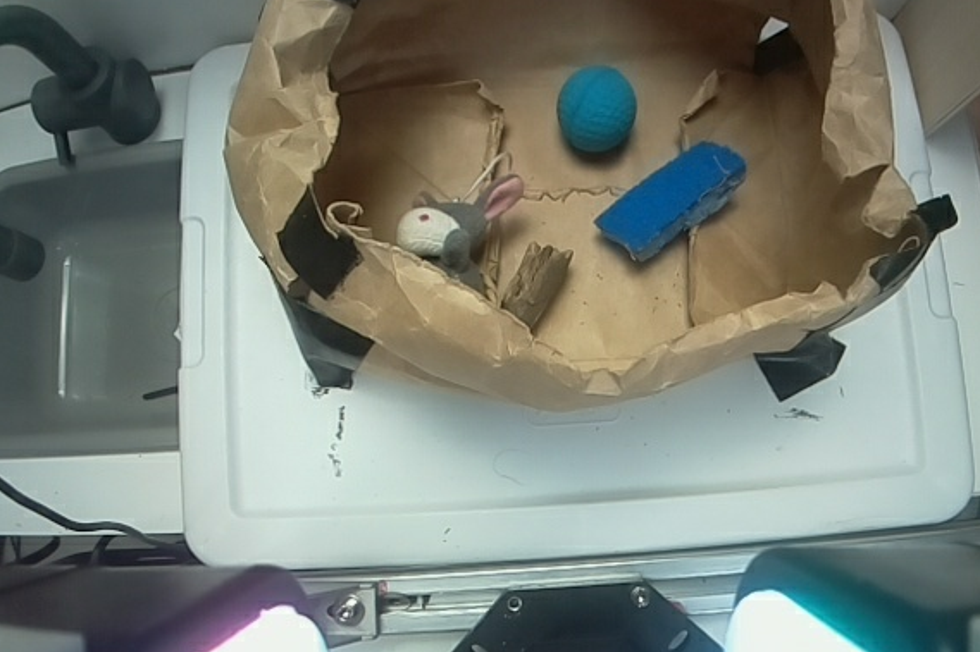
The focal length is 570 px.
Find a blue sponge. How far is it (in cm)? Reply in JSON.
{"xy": [674, 196], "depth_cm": 27.1}
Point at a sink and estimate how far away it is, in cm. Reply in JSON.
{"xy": [69, 307], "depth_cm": 32.0}
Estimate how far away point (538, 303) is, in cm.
28.1
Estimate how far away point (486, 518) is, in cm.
28.7
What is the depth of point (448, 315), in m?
0.179
